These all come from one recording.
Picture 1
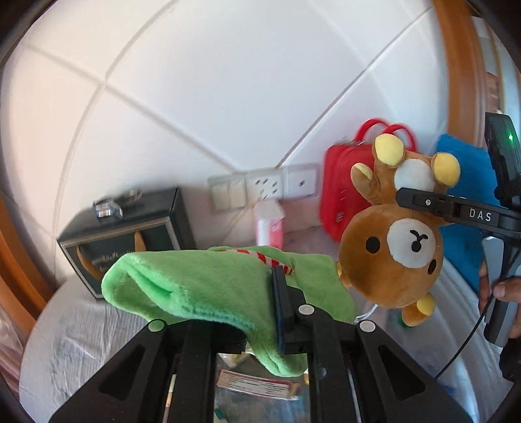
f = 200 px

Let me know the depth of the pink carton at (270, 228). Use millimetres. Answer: 376
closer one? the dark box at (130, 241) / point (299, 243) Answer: dark box at (130, 241)
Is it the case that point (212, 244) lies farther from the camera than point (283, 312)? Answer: yes
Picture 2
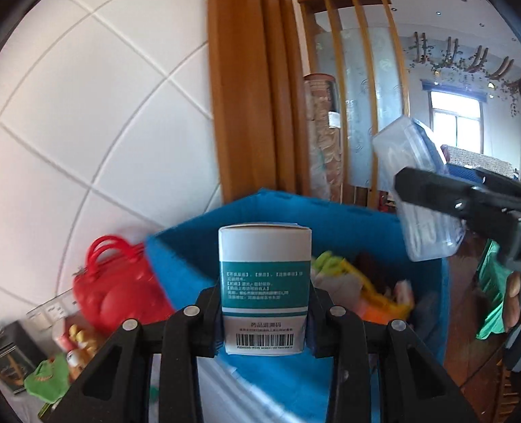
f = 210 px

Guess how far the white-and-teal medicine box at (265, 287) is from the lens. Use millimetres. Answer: 83
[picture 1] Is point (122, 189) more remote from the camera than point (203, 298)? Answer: yes
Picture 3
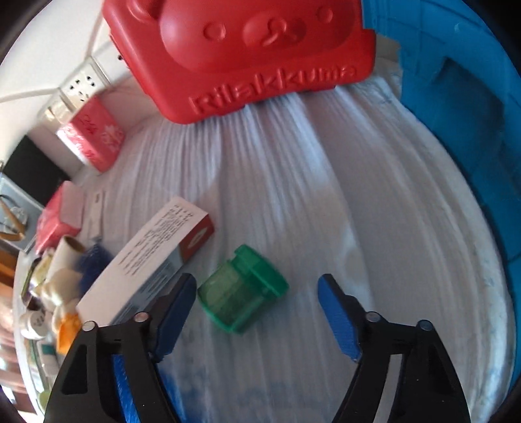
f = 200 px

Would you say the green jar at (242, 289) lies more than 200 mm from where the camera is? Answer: no
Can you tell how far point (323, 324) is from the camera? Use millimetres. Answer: 105
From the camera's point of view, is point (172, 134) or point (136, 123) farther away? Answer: point (136, 123)
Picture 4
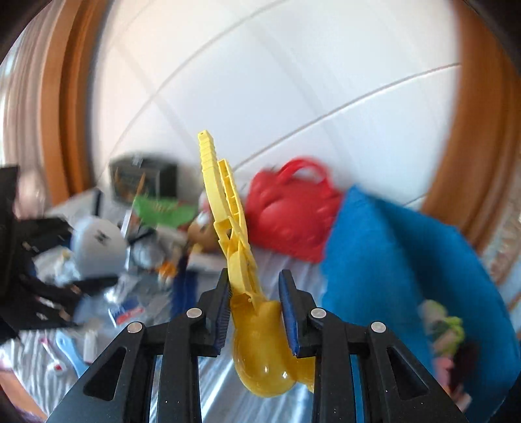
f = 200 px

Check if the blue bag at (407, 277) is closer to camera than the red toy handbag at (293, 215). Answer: yes
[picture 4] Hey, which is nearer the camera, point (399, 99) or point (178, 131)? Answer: point (399, 99)
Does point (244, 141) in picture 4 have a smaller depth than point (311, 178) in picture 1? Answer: no
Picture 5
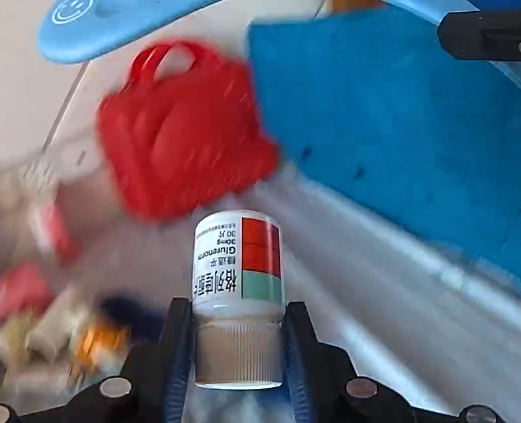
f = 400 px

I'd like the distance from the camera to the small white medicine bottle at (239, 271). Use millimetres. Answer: 118
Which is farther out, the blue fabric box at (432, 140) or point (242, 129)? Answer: point (242, 129)
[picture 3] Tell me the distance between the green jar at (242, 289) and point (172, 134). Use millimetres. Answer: 213
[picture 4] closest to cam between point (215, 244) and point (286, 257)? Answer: point (215, 244)
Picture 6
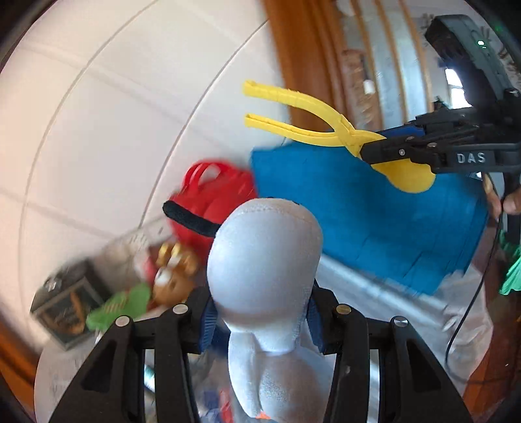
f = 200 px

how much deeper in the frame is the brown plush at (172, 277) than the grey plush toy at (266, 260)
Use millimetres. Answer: 342
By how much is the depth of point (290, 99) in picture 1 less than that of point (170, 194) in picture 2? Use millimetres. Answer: 291
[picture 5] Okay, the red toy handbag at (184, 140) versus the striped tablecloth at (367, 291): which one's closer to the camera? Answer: striped tablecloth
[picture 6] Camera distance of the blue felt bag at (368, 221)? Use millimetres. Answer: 340
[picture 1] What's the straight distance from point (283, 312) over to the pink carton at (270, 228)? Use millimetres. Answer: 302
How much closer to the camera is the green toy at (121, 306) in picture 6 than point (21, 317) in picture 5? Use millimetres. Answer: 80
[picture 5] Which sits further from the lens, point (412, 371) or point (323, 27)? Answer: point (323, 27)
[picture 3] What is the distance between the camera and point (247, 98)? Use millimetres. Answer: 171
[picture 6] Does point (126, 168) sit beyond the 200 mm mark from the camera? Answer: yes
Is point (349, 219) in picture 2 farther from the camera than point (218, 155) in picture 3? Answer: yes
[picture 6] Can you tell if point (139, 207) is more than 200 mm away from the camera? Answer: yes
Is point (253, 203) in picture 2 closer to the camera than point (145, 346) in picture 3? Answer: no
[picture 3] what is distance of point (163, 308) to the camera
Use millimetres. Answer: 76
